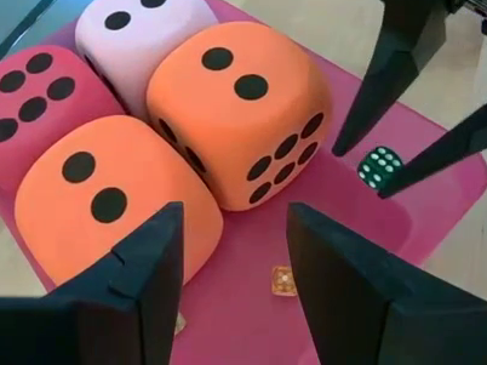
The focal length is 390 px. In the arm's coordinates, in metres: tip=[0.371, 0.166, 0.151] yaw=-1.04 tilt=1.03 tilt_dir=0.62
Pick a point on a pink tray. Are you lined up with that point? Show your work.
Pink tray: pixel (246, 329)
Spot straight below the gripper: (252, 345)
Offset right in the picture ≈ -0.003 m
Offset up in the picture ≈ 0.009 m
Picture right, in the arm's axes = (cos(yaw), sin(yaw)) = (cos(-1.04), sin(-1.04)) = (0.506, -0.862)
Picture up, in the arm's axes = (-sin(yaw), cos(yaw)) = (0.862, 0.506)
Move = offset right × picture right + offset up × picture up = -0.003 × (0.506, -0.862) + 0.009 × (0.862, 0.506) = (0.006, 0.007) m
Goal = tip + move = (0.371, 0.166) + (0.006, 0.007) = (0.377, 0.173) m
Distance to move = √(0.006² + 0.007²) = 0.009 m
Lined up (within 0.02 m)? 0.009 < 0.02, so yes
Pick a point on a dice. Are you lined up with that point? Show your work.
Dice: pixel (238, 96)
Spot straight below the gripper: (252, 345)
Offset right in the picture ≈ 0.005 m (as if seen from straight overhead; perspective puts the point's pixel left of the landing spot)
Offset up in the picture ≈ 0.088 m
Picture right, in the arm's axes = (cos(yaw), sin(yaw)) = (cos(-1.04), sin(-1.04)) = (0.506, -0.862)
Picture up, in the arm's axes = (-sin(yaw), cos(yaw)) = (0.862, 0.506)
Move = offset right × picture right + offset up × picture up = 0.005 × (0.506, -0.862) + 0.088 × (0.862, 0.506) = (0.078, 0.040) m
Goal = tip + move = (0.371, 0.166) + (0.078, 0.040) = (0.449, 0.206) m
Distance to move = √(0.078² + 0.040²) = 0.088 m
Lined up (within 0.02 m)? 0.088 ≥ 0.02, so no
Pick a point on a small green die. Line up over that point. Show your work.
Small green die: pixel (380, 163)
Spot straight below the gripper: (252, 345)
Offset right in the picture ≈ 0.071 m
Offset up in the picture ≈ 0.062 m
Picture right, in the arm's axes = (cos(yaw), sin(yaw)) = (cos(-1.04), sin(-1.04)) = (0.506, -0.862)
Picture up, in the arm's axes = (-sin(yaw), cos(yaw)) = (0.862, 0.506)
Move = offset right × picture right + offset up × picture up = 0.071 × (0.506, -0.862) + 0.062 × (0.862, 0.506) = (0.089, -0.030) m
Goal = tip + move = (0.371, 0.166) + (0.089, -0.030) = (0.460, 0.136) m
Distance to move = √(0.089² + (-0.030)²) = 0.094 m
Lined up to begin with (within 0.02 m)? 0.094 ≥ 0.02, so no
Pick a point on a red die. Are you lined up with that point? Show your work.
Red die: pixel (39, 93)
Spot straight below the gripper: (252, 345)
Offset right in the picture ≈ -0.106 m
Offset up in the picture ≈ 0.108 m
Picture right, in the arm's axes = (cos(yaw), sin(yaw)) = (cos(-1.04), sin(-1.04)) = (0.506, -0.862)
Picture up, in the arm's axes = (-sin(yaw), cos(yaw)) = (0.862, 0.506)
Move = offset right × picture right + offset up × picture up = -0.106 × (0.506, -0.862) + 0.108 × (0.862, 0.506) = (0.039, 0.146) m
Goal = tip + move = (0.371, 0.166) + (0.039, 0.146) = (0.410, 0.312) m
Distance to move = √(0.039² + 0.146²) = 0.151 m
Lined up (within 0.02 m)? 0.151 ≥ 0.02, so no
